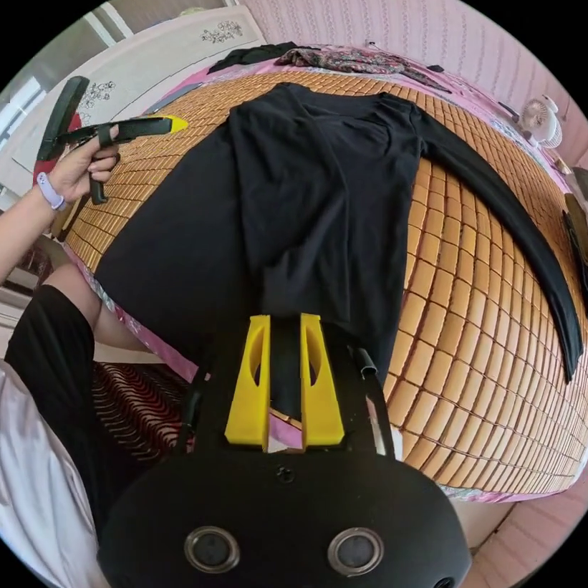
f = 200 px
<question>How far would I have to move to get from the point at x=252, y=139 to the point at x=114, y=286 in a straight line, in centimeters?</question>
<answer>It's about 26.6 cm.</answer>
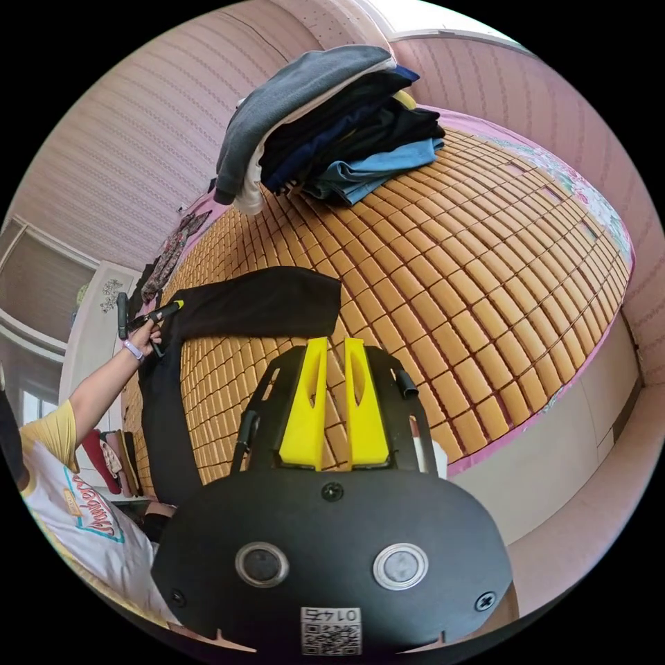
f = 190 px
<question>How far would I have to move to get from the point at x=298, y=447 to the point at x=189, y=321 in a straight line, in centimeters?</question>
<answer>It's about 43.4 cm.</answer>
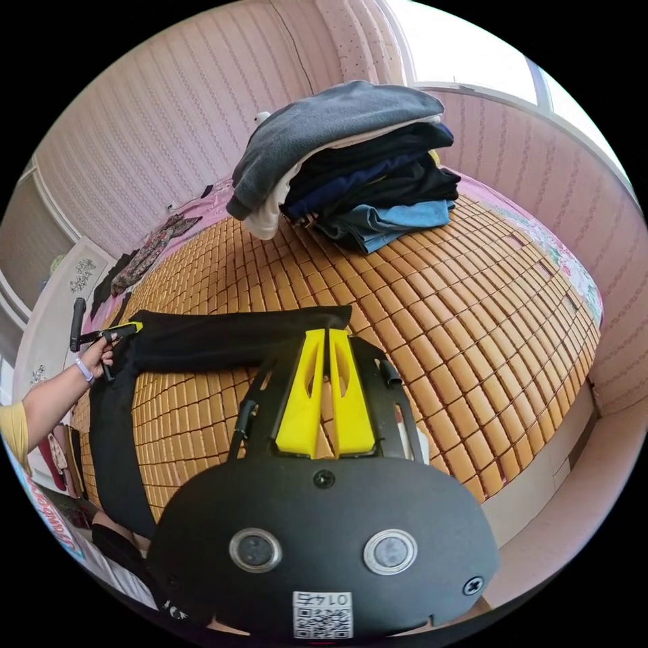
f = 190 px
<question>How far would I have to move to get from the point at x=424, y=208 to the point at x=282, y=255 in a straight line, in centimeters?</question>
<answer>It's about 25.0 cm.</answer>
